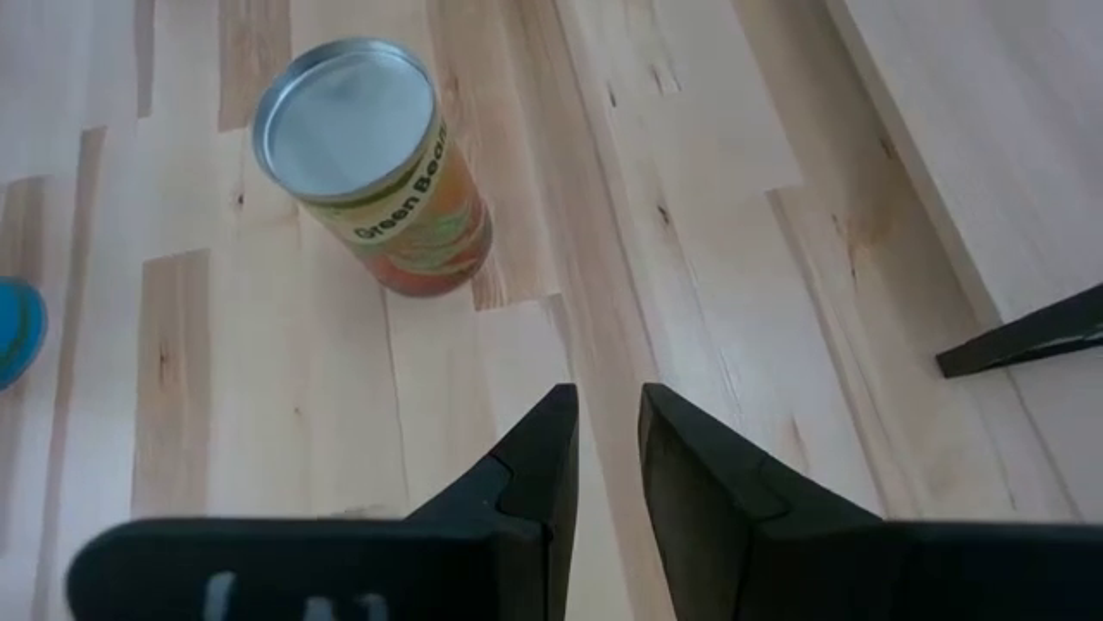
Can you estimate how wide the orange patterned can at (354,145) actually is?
Approx. 5.9cm.
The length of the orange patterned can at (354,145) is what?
Approx. 11.2cm.
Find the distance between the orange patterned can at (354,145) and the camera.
Approx. 19.3cm.
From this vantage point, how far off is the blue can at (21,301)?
Approx. 28.7cm.
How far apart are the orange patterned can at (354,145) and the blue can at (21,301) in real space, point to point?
Approx. 23.3cm.
